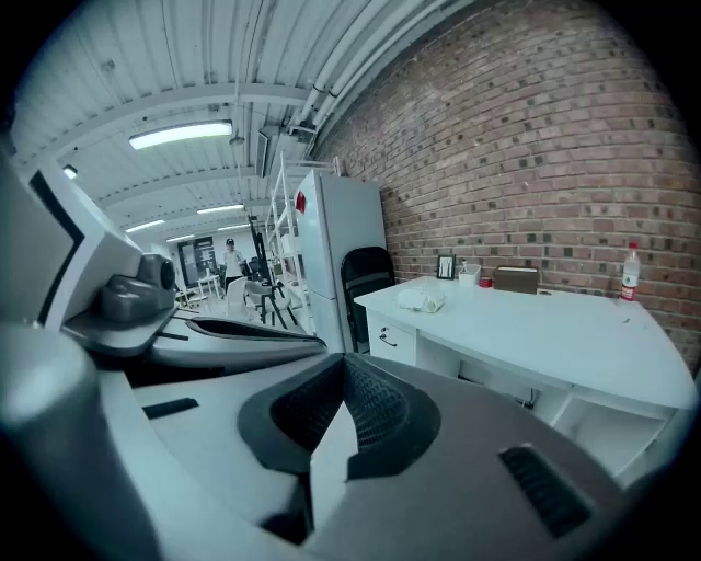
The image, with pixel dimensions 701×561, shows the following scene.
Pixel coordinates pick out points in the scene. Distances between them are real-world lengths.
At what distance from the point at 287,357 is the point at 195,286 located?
17.153 feet

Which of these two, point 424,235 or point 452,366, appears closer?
point 452,366

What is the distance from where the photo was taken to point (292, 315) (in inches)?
89.22

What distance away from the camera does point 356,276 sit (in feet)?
3.603

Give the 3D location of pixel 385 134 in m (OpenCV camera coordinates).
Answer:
(0.295, -1.139, 1.081)

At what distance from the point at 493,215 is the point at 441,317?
624 mm

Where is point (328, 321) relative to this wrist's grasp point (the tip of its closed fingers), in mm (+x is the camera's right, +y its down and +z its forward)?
(-146, 297, 1098)

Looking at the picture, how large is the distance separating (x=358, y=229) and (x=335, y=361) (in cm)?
111.1

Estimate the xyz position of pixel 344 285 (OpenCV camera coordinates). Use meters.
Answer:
(-0.026, 0.068, 1.062)

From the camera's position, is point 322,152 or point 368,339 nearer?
point 368,339

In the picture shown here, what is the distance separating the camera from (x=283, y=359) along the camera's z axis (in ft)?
0.247

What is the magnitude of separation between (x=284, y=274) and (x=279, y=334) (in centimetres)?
242.5

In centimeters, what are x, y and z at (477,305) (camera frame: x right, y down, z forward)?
(48.4, 11.4, 52.5)

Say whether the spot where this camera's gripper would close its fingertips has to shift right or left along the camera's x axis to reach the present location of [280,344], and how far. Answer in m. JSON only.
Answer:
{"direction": "left", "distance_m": 0.030}

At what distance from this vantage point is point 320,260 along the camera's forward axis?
42.95 inches

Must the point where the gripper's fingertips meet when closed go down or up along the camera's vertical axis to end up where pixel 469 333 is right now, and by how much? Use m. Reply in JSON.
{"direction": "down", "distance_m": 0.110}

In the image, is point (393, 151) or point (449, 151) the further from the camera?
point (393, 151)

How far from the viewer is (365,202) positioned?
1.153 metres

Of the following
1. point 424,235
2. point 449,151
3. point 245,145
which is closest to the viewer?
point 449,151

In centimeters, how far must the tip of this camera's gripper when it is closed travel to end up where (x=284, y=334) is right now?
3.8

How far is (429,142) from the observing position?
2.674 feet

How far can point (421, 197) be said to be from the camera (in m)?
0.999

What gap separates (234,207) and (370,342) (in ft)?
15.882

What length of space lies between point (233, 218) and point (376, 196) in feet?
14.230

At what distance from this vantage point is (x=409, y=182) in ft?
3.432

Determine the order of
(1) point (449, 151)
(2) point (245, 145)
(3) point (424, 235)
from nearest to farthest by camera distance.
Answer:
(1) point (449, 151), (3) point (424, 235), (2) point (245, 145)

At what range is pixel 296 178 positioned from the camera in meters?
1.607
